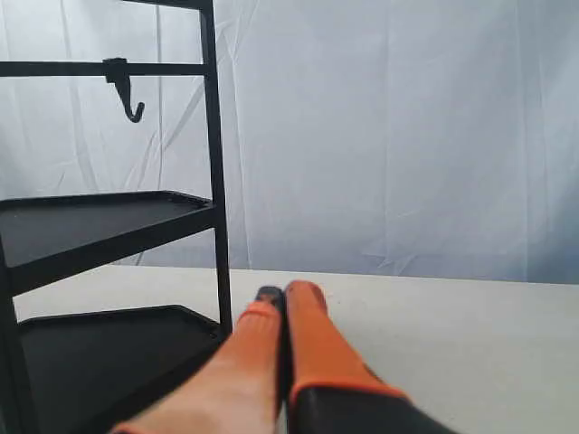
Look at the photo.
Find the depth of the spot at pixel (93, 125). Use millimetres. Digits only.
806

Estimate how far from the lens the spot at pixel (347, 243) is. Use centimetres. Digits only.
76.0

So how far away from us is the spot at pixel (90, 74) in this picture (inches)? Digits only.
13.7

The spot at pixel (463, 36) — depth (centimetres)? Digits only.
65.5

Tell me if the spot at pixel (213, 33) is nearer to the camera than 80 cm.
yep

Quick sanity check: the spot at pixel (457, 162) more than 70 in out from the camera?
nope

